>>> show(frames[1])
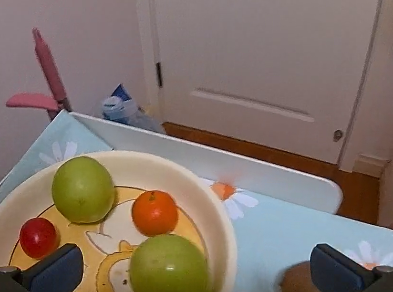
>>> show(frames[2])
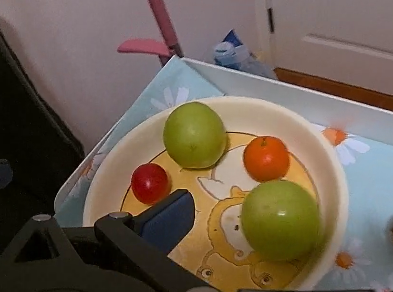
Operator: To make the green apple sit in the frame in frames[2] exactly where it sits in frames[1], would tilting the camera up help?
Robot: yes
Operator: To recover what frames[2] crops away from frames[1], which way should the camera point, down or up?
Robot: up
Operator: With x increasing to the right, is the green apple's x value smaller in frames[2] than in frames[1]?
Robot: no
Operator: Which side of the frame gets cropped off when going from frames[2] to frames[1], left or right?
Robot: left
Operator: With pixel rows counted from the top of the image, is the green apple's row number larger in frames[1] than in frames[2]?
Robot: yes
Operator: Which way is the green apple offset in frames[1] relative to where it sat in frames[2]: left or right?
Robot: left
